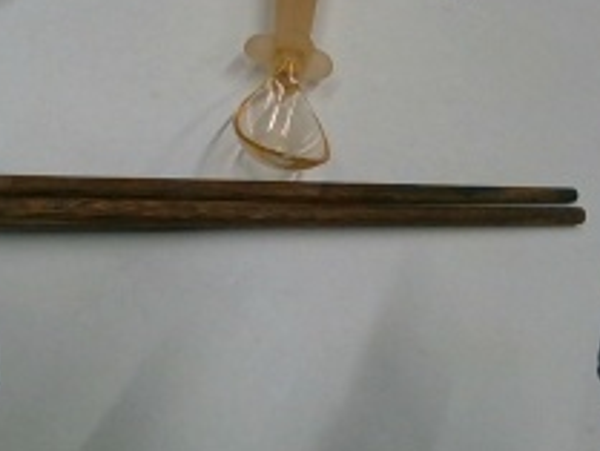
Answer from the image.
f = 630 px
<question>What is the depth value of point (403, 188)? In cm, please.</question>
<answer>That's 17.2 cm.</answer>
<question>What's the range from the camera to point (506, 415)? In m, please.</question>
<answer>Estimated at 0.146 m.</answer>
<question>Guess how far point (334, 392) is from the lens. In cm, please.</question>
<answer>13.9 cm or so.</answer>
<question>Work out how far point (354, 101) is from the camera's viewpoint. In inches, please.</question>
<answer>Maybe 7.8 in.</answer>
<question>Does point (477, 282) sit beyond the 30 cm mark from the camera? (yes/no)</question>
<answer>No.</answer>
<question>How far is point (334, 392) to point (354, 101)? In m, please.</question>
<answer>I get 0.096 m.</answer>
